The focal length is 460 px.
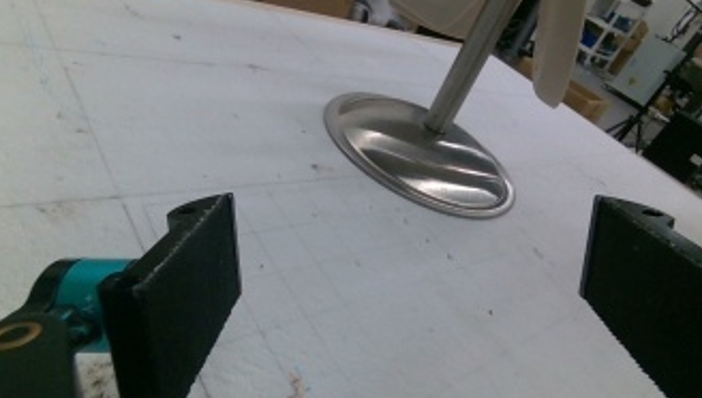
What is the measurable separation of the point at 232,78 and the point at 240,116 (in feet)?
0.167

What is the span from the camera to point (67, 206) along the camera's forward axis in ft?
0.573

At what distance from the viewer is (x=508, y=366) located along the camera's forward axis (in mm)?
194

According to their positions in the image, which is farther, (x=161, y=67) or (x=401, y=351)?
(x=161, y=67)

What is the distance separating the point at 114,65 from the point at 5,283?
6.45 inches

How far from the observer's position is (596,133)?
1.960 ft

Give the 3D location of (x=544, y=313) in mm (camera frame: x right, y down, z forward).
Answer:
(99, 59, 234)

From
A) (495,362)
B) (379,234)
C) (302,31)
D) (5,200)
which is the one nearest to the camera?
(5,200)

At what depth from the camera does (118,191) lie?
0.190 metres

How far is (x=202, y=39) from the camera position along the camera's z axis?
1.124 feet

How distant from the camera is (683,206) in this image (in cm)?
48.7

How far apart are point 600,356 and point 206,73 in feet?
0.919

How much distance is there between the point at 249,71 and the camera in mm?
330

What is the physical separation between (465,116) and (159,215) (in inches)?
12.55

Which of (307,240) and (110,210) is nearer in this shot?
(110,210)

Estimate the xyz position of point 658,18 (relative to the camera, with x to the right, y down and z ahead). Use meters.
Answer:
(3.105, -1.830, 4.556)

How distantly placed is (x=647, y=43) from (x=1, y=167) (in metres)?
5.548

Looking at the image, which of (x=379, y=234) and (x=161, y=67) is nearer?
(x=379, y=234)

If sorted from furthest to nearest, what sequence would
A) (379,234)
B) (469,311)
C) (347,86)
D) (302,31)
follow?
1. (302,31)
2. (347,86)
3. (379,234)
4. (469,311)

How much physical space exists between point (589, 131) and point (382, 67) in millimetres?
314

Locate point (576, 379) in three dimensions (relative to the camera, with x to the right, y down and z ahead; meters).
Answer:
(0.101, 0.081, 0.203)

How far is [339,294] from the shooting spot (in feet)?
0.628

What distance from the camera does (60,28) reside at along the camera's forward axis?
0.909ft
